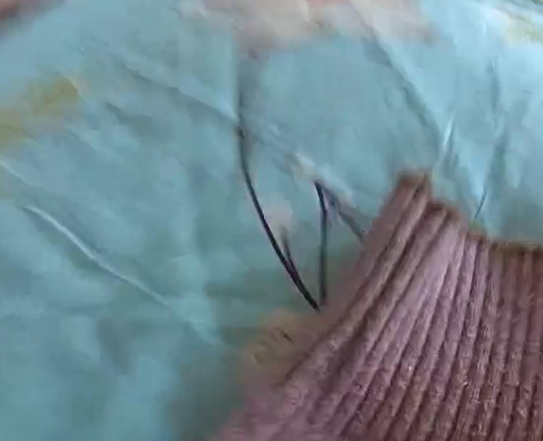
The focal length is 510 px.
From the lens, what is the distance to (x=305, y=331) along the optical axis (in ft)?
0.44

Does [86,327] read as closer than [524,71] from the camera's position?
Yes

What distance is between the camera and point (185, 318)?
0.14 m

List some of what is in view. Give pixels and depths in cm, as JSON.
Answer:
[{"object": "sheet", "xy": [23, 251], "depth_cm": 16.2}]

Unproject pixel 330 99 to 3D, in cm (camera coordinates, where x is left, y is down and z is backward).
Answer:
(-2.2, -4.6, -18.6)

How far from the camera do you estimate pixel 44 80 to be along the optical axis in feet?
0.70

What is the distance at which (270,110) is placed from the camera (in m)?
0.18

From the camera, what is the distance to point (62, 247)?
0.16m

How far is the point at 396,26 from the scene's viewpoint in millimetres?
215

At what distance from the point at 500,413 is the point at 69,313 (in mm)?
129

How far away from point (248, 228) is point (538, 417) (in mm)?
101

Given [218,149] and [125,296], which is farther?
[218,149]

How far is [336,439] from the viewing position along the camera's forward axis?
0.11 m

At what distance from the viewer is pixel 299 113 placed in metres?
0.18

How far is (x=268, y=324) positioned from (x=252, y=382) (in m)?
0.02

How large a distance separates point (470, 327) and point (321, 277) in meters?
0.04

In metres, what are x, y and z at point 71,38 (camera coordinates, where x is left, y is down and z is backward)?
(0.096, -0.095, -0.228)
